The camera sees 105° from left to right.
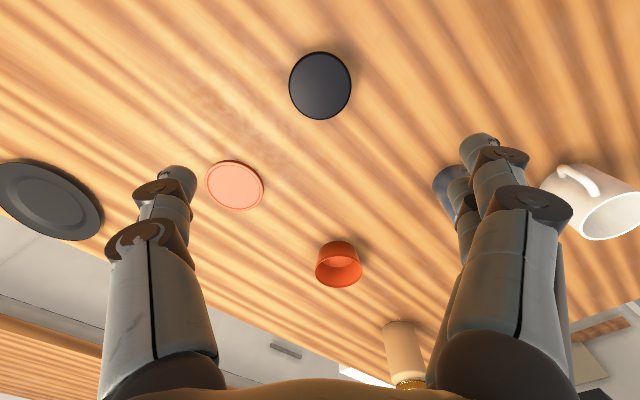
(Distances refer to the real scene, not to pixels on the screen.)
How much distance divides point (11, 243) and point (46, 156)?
2.929ft

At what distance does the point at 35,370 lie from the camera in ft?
2.995

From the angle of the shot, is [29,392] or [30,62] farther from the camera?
[29,392]

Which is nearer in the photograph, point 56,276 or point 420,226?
point 420,226

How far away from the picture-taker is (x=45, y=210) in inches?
18.94

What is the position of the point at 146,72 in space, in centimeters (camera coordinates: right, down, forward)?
(-24.3, -17.9, 34.6)

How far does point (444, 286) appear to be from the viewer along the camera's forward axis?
606mm

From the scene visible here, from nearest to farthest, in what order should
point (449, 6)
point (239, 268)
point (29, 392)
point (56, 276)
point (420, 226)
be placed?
point (449, 6) → point (420, 226) → point (239, 268) → point (56, 276) → point (29, 392)

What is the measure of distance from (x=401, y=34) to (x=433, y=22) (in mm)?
40

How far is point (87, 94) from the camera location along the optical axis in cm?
36.4

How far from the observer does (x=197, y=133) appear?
0.395 m

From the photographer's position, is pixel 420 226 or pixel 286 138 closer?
pixel 286 138

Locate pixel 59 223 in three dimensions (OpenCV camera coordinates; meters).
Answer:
(-0.527, 0.047, 0.499)

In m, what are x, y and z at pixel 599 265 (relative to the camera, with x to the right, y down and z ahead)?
(0.630, 0.148, 0.556)

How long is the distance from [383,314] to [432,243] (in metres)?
0.277

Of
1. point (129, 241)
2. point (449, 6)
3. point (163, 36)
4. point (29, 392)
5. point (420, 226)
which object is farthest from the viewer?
point (29, 392)

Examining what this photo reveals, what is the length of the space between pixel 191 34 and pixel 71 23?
15.1 centimetres

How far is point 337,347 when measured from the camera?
786 millimetres

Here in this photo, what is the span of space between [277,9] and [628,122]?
0.541 m

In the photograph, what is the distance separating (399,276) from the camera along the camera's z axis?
58.7 cm

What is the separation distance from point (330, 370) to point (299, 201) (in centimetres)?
152.9

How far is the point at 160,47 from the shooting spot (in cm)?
32.9

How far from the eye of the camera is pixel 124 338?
0.051m
